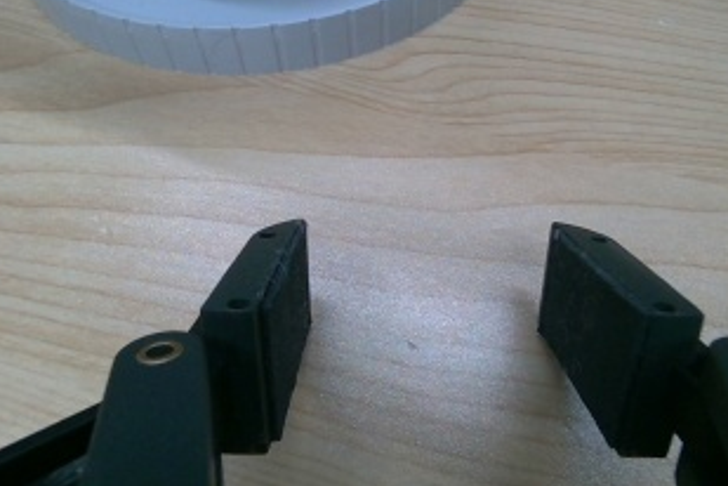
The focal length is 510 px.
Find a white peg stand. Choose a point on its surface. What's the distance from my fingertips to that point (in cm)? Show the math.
Where the fingertips would meet: at (426, 275), depth: about 11.2 cm
White peg stand: at (288, 15), depth: about 13.6 cm
Ahead = object depth - fingertip depth = 13.6 - 11.2 = 2.4 cm
Right of the fingertips: about -3.5 cm
Down from the fingertips: about -6.7 cm
Total distance = sqrt(ahead^2 + right^2 + down^2) = sqrt(2.4^2 + (-3.5)^2 + (-6.7)^2) = 7.9 cm
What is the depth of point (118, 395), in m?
0.056
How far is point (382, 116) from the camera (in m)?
0.137
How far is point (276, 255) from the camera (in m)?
0.081
